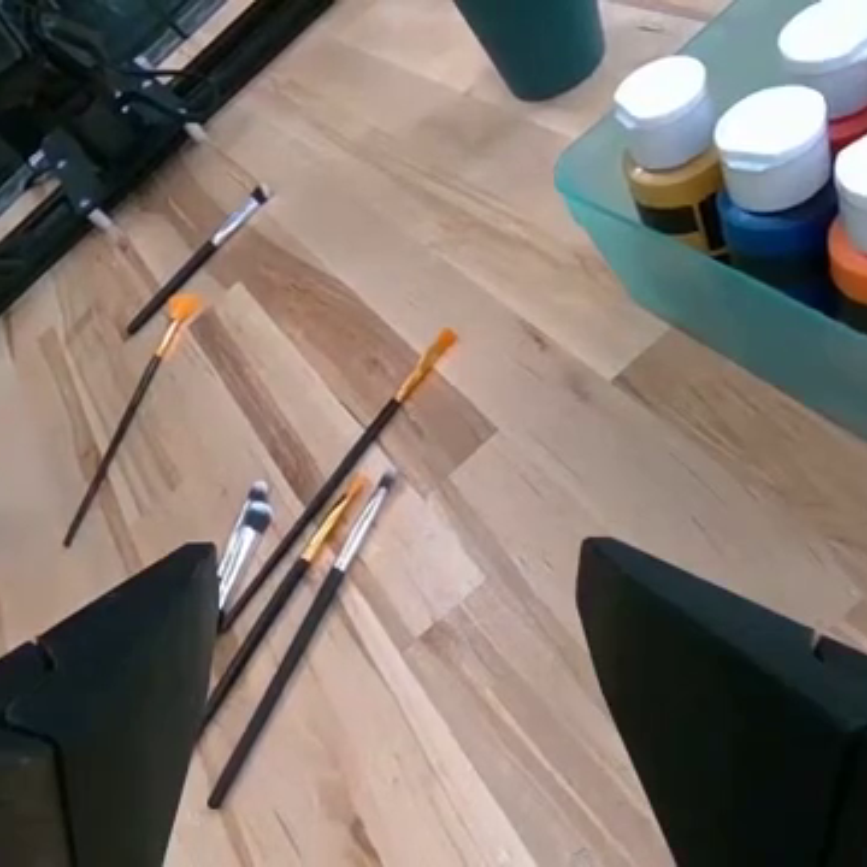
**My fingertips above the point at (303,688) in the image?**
Yes.

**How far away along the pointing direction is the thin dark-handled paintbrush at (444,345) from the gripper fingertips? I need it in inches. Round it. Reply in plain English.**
The along-axis distance from the fingertips to the thin dark-handled paintbrush at (444,345) works out to 10 inches.

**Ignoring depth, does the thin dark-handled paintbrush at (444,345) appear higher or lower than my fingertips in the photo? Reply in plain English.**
In the photo, the thin dark-handled paintbrush at (444,345) appears higher than the fingertips.

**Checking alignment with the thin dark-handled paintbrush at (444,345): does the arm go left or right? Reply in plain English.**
With the gripper as reference, the thin dark-handled paintbrush at (444,345) sits to the right.

